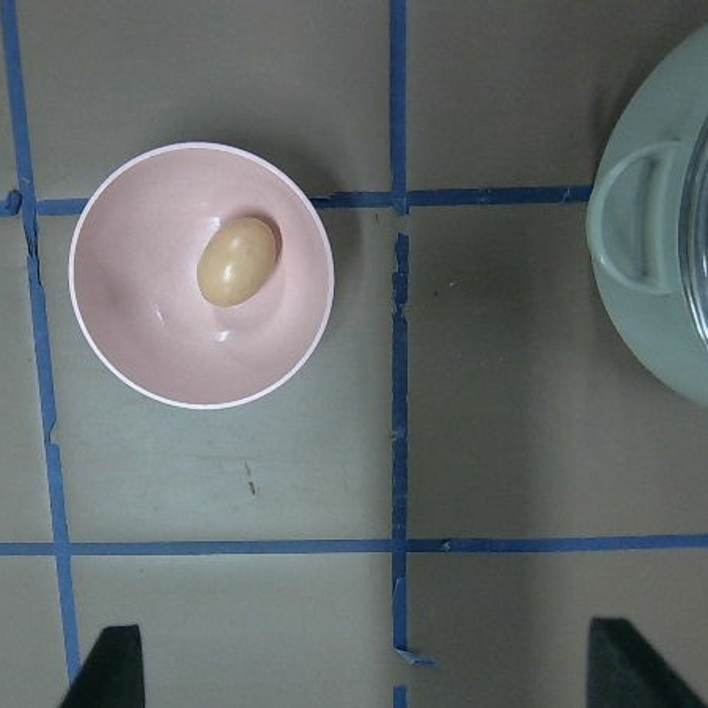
Operator: Would taping a card over the right half of the image leave the bowl @ [189, 353] mostly uncovered?
Robot: yes
Operator: If the gripper moves left in the camera's view, relative to the egg @ [241, 252] is it heading away from it or toward it?
Robot: toward it
Operator: Laying a cloth over one half of the frame, left or right, which half leaves the egg @ [241, 252] uncovered?
Robot: right
